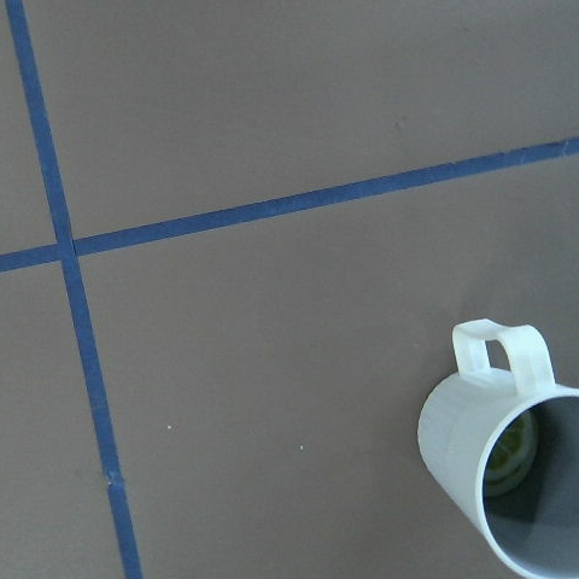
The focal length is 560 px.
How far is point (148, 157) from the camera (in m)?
0.330
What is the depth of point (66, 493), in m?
0.326
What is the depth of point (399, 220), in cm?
33.9
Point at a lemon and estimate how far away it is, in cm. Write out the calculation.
Pixel: (512, 449)
Edges: (494, 497), (532, 412)
Apparent size = √((532 − 494)² + (497 − 412)²) = 93 px
Physical size ≈ 5.4 cm
Distance = focal length × physical size / apparent size = 560 × 5.4 / 93 = 32.5 cm
